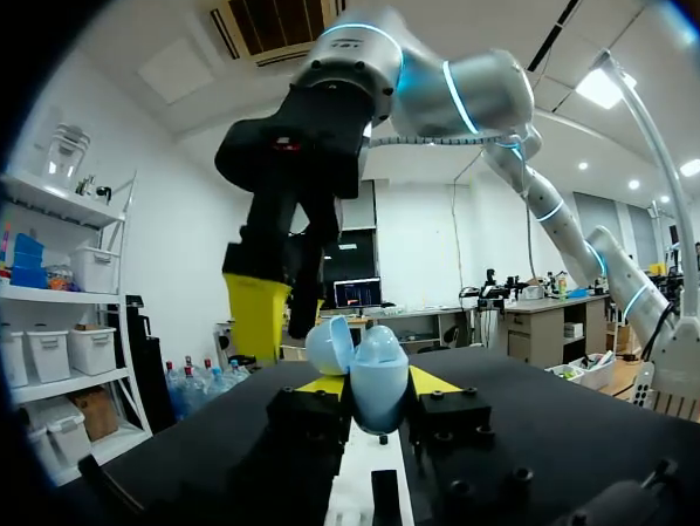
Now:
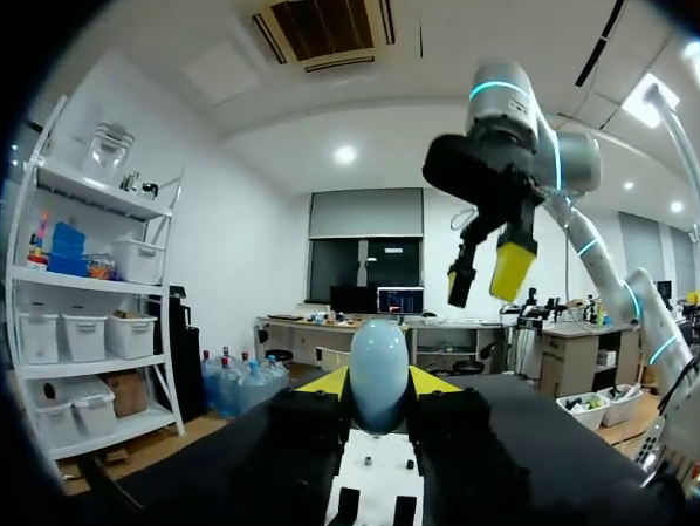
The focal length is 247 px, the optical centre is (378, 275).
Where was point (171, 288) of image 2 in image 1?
[128, 297]
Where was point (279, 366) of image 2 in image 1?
[242, 370]
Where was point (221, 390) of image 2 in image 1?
[188, 401]
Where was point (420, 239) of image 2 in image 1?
[373, 231]
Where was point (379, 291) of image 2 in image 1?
[336, 285]
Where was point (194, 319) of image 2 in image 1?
[153, 329]
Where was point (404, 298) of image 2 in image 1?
[361, 290]
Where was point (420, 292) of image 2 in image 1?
[377, 283]
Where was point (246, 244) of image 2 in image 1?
[200, 247]
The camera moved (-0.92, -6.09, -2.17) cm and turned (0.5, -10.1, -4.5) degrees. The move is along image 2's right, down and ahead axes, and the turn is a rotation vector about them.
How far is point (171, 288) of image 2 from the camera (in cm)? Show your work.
Match in image 1: (128, 297)
Lens distortion: too large to triangulate
Depth ≈ 131.2 cm
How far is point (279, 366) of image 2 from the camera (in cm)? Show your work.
Match in image 1: (242, 370)
Lens distortion: too large to triangulate
Depth ≈ 178.2 cm
